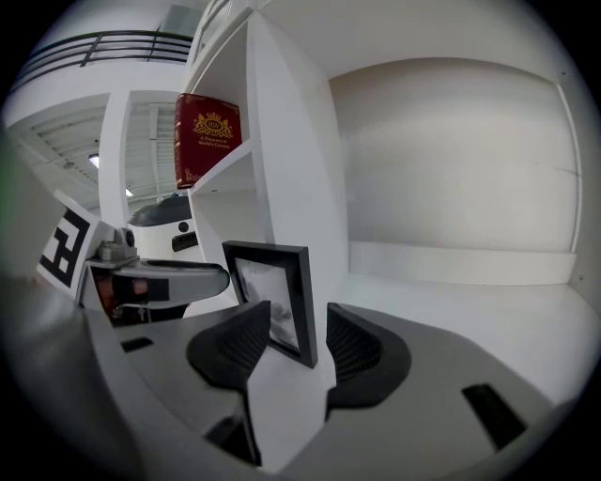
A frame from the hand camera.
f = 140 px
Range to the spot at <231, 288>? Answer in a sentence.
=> From the lens, the spot at <231, 288> is about 310 mm away.
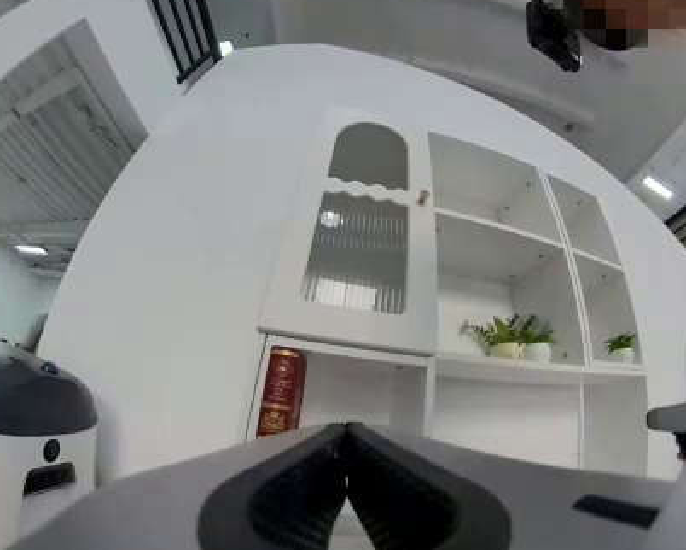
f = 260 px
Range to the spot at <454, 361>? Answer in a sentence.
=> From the lens, the spot at <454, 361> is about 415 mm away.
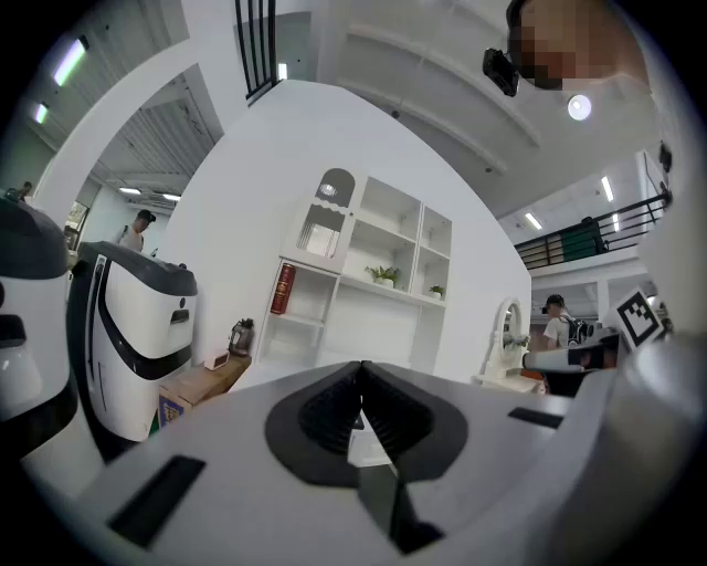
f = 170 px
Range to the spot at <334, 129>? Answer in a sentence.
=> From the lens, the spot at <334, 129> is about 1266 mm away.
